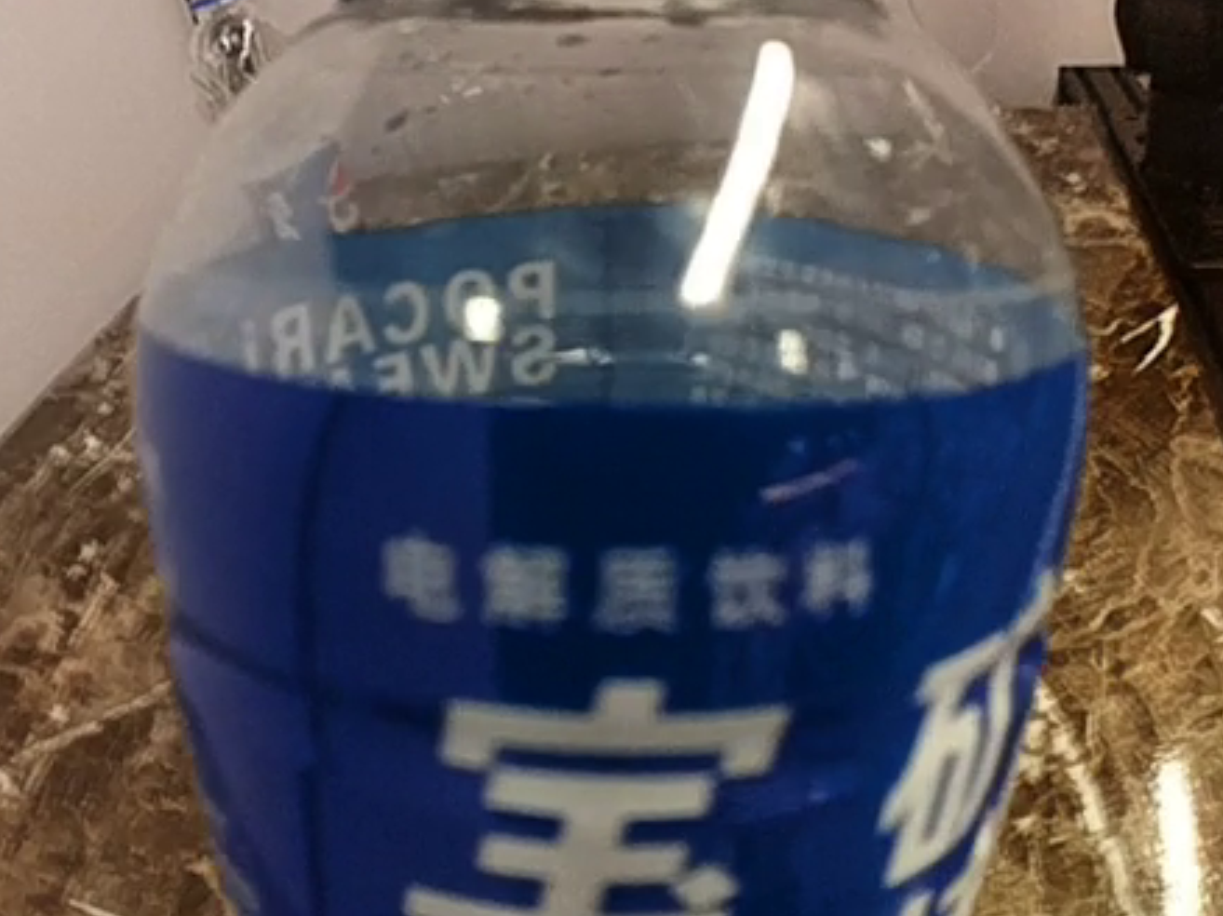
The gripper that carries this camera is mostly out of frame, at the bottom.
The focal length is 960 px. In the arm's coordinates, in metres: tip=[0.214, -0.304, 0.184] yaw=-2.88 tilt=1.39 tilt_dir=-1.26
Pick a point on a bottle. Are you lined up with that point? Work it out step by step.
Bottle: pixel (610, 353)
Spot straight below the gripper: (595, 885)
Gap right in the picture ≈ 0.015 m
Gap up in the picture ≈ -0.002 m
Picture right, in the arm's axes = (cos(yaw), sin(yaw)) = (cos(-2.88), sin(-2.88)) = (-0.966, -0.259)
Picture up, in the arm's axes = (-sin(yaw), cos(yaw)) = (0.259, -0.966)
Move = gap right × picture right + gap up × picture up = 0.015 × (-0.966, -0.259) + (-0.002) × (0.259, -0.966) = (-0.015, -0.002) m
New position = tip + move = (0.214, -0.304) + (-0.015, -0.002) = (0.199, -0.306) m
Length of the move = √((-0.015)² + (-0.002)²) = 0.015 m
Lined up (within 0.02 m)? 0.015 < 0.02, so yes
